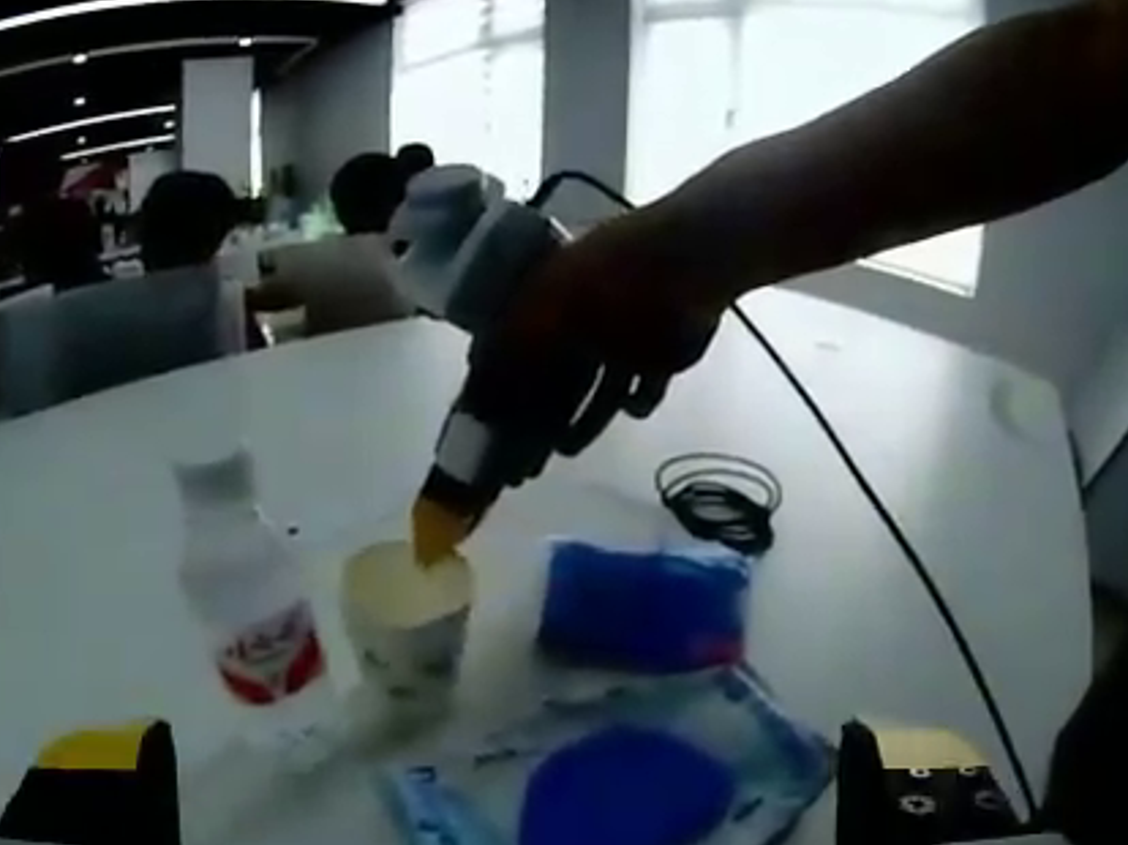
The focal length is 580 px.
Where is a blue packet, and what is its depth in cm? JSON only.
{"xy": [638, 603], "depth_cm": 35.5}
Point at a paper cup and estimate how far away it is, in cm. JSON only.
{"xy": [412, 617], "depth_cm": 27.3}
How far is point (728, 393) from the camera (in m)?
0.696
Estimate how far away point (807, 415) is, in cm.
64.6
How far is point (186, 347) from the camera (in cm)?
92.8
